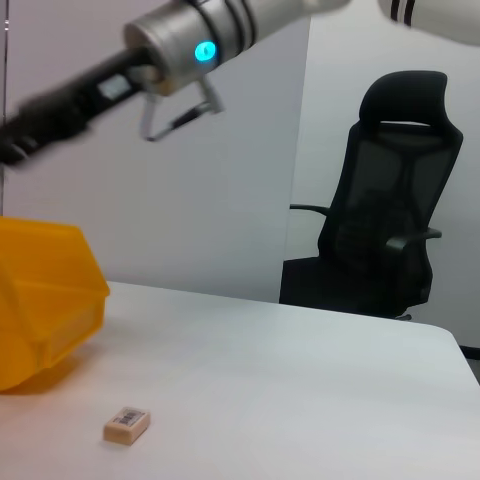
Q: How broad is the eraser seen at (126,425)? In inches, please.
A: 0.9 in
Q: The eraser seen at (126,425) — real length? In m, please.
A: 0.032 m
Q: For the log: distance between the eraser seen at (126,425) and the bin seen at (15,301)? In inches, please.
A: 4.9 in
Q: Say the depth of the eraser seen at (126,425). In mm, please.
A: 438 mm
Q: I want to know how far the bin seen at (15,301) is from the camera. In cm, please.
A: 45.7 cm
